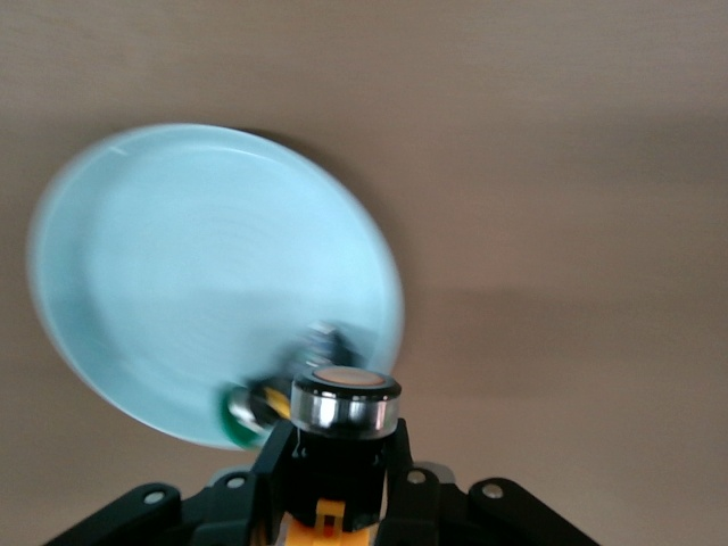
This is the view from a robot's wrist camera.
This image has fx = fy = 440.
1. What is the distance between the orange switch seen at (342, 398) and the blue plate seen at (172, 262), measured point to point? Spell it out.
One hundred fifty-one millimetres
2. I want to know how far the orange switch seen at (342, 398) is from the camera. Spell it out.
One hundred thirty-three millimetres
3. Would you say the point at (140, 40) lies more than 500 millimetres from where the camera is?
No
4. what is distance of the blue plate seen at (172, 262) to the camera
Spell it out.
Two hundred thirty-nine millimetres
